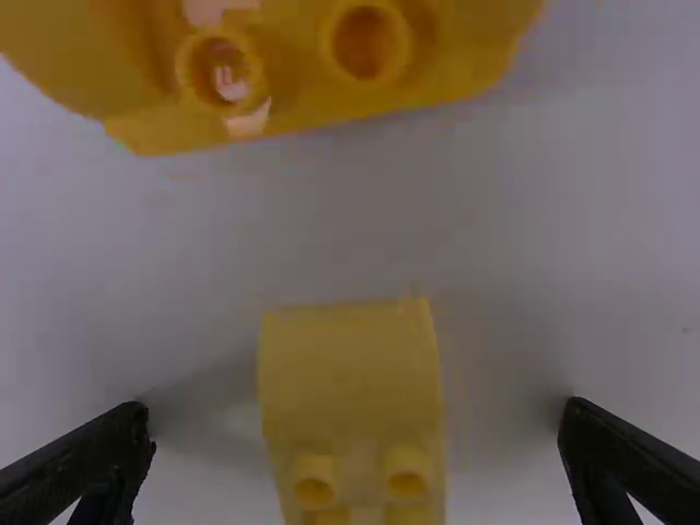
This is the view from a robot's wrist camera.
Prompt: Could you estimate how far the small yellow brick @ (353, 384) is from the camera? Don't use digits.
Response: Seven centimetres.

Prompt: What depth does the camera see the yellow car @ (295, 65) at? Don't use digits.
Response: Five centimetres.

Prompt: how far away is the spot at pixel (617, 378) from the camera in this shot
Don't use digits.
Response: Nine centimetres.

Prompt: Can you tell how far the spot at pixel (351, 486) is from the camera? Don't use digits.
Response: Eight centimetres.

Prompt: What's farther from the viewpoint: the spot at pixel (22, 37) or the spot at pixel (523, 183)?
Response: The spot at pixel (523, 183).

